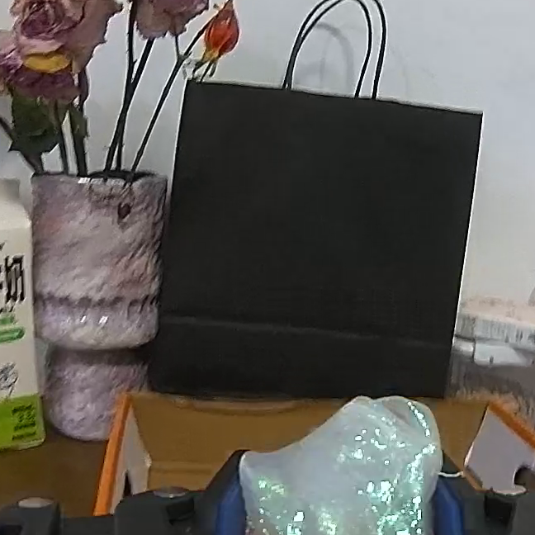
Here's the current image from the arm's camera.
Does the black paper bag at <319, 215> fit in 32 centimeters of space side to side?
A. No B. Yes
B
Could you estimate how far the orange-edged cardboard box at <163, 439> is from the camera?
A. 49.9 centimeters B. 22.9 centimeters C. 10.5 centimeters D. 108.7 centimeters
A
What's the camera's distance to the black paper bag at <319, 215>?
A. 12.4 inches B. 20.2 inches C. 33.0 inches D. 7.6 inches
B
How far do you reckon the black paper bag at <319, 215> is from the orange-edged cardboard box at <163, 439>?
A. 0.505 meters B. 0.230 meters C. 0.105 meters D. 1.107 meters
B
